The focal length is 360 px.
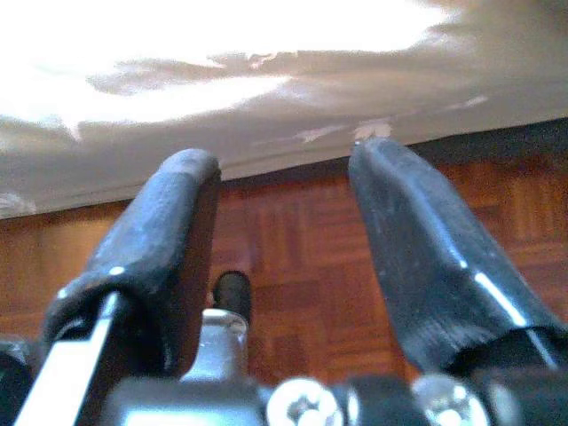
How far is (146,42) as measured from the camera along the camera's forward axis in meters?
0.265

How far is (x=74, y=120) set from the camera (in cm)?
28.0

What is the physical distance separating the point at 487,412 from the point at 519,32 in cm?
30.6

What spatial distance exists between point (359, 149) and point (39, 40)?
29.3cm

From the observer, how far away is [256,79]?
0.897 ft

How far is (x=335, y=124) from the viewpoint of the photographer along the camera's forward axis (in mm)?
313

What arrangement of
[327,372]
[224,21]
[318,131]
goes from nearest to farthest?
[224,21], [318,131], [327,372]

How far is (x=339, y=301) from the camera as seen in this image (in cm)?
67.3

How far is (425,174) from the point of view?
0.228 feet

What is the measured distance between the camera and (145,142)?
11.62 inches

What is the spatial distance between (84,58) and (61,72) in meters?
0.022

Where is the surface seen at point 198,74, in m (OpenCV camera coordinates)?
(-0.065, -0.104, 0.270)

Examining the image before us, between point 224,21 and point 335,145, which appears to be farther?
point 335,145

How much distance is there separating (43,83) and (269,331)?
0.549 metres

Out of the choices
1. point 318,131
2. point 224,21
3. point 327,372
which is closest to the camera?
point 224,21

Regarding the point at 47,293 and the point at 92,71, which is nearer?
the point at 92,71

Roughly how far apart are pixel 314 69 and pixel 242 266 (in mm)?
475

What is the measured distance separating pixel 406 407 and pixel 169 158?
6.8 centimetres

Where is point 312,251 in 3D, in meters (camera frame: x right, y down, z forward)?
(0.056, 0.080, 0.673)

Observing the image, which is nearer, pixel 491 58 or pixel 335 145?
pixel 491 58

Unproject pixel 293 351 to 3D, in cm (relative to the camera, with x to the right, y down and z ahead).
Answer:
(1.9, 27.3, 67.5)

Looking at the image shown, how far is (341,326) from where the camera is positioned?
672 mm

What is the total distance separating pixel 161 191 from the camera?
67 mm
